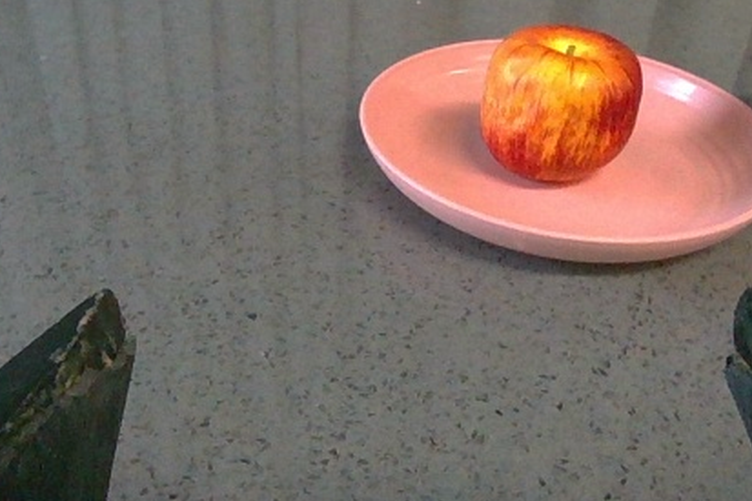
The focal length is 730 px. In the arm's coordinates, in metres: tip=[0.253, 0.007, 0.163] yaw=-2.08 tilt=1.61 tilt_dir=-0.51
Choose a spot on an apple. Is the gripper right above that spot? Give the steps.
Apple: pixel (559, 99)
Where the gripper would land: below the image
Gap right in the image ≈ 0.081 m
Gap up in the image ≈ 0.198 m
Image right, in the arm's axes = (cos(yaw), sin(yaw)) = (cos(-2.08), sin(-2.08)) = (-0.487, -0.873)
Image up, in the arm's axes = (-sin(yaw), cos(yaw)) = (0.873, -0.487)
Move = gap right × image right + gap up × image up = 0.081 × (-0.487, -0.873) + 0.198 × (0.873, -0.487) = (0.133, -0.167) m
Target = tip + move = (0.253, 0.007) + (0.133, -0.167) = (0.386, -0.160) m
Distance to move = √(0.133² + (-0.167)²) = 0.213 m
Lined up (within 0.02 m)? 0.213 ≥ 0.02, so no
